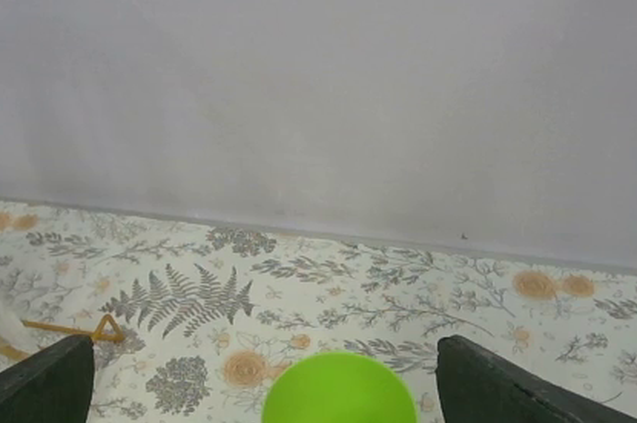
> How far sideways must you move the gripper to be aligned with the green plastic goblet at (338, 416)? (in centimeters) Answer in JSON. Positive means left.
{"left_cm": -4.4}
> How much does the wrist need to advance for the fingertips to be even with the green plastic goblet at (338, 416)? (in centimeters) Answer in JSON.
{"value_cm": 8.9}
